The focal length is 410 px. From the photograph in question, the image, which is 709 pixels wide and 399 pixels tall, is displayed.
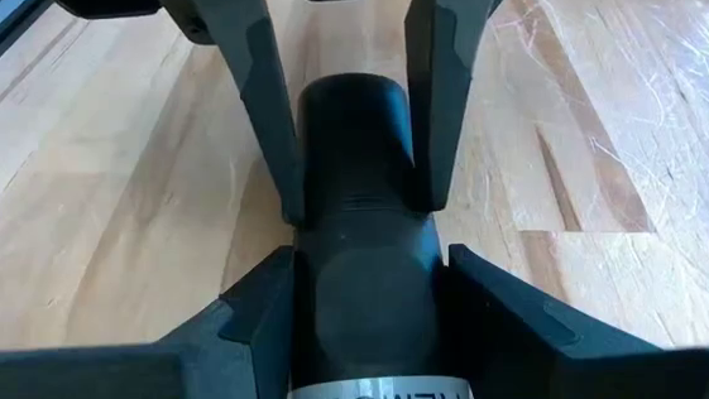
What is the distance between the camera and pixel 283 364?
0.085 m

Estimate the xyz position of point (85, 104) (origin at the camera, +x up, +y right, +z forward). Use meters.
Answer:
(0.039, -0.109, 0.162)

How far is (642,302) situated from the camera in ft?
0.379

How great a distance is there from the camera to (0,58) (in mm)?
179

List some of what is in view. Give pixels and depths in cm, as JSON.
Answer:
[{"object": "remote", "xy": [357, 158], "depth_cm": 11.5}]

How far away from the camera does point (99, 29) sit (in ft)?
0.629

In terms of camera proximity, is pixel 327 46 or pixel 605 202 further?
pixel 327 46

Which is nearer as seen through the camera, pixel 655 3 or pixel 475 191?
pixel 475 191

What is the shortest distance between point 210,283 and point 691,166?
0.538 feet

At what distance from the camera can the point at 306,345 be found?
0.286 feet

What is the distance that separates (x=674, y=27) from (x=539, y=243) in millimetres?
147

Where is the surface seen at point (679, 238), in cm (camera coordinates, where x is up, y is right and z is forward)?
(-1.2, 9.9, 12.8)

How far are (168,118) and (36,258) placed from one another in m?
0.066

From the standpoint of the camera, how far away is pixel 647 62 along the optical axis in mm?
178

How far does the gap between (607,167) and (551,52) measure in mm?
65

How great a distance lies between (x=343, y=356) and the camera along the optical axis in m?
0.083

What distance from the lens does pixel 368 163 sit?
0.113 meters
